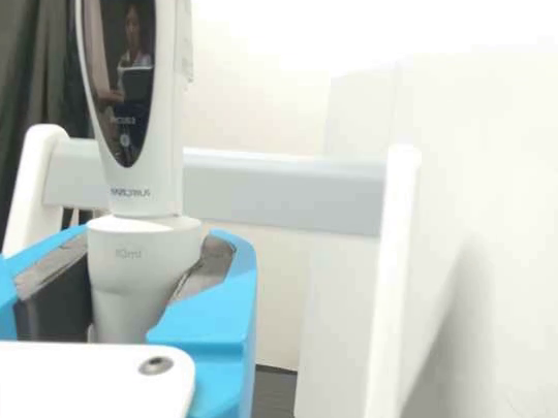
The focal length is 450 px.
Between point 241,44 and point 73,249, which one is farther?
point 241,44

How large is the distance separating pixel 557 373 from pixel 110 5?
11.12 inches

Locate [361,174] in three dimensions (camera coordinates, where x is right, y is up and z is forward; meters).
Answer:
(0.054, 0.022, 0.290)

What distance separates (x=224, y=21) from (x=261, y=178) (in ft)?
3.187

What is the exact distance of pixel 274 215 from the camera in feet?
1.006

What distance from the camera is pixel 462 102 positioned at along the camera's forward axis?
0.331m

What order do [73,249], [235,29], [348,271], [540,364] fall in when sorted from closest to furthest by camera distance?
[73,249]
[540,364]
[348,271]
[235,29]

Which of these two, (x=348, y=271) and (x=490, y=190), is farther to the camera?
(x=348, y=271)

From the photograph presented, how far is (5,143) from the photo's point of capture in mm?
1190

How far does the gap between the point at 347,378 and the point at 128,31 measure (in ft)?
1.422

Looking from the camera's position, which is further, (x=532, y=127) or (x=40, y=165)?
(x=40, y=165)

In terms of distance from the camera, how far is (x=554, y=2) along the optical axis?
0.920ft

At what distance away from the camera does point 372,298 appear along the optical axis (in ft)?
1.392

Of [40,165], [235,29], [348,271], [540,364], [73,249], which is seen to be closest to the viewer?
[73,249]

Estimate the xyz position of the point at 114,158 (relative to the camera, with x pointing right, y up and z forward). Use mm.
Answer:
(-39, 12, 110)

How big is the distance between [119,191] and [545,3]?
308 mm

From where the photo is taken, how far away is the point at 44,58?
1.241 metres

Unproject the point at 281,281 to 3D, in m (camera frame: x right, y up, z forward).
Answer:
(0.007, -0.194, 1.208)

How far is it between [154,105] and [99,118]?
0.52 inches

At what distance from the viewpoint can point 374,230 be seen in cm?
28.7

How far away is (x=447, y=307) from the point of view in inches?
13.27

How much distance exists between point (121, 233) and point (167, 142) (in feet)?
0.079

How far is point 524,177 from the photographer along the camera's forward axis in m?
0.277
